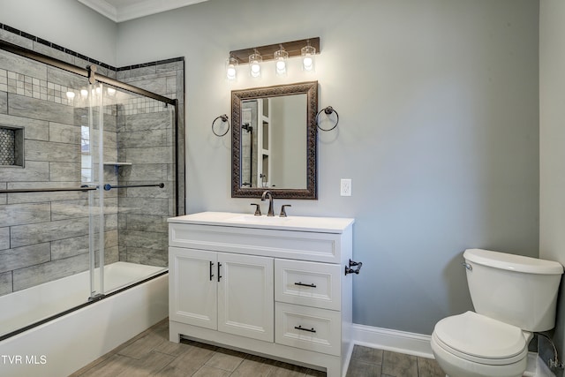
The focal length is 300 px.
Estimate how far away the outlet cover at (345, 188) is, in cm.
218.6
